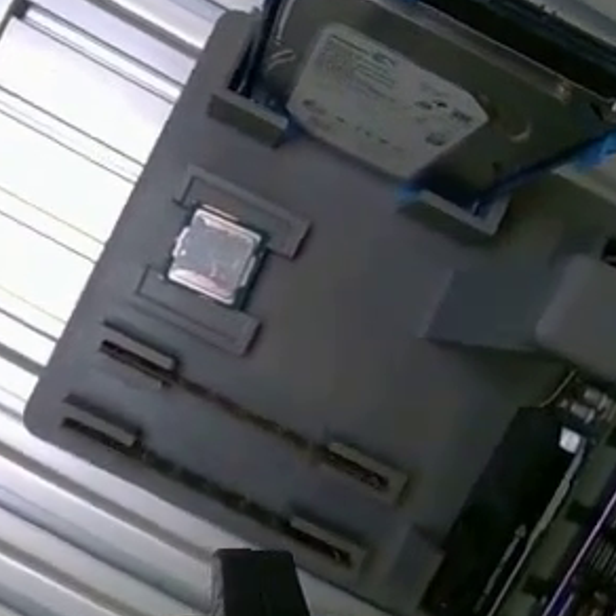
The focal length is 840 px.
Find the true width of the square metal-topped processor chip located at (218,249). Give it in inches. 1.3 inches
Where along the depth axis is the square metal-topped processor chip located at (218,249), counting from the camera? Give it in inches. 14.0 inches
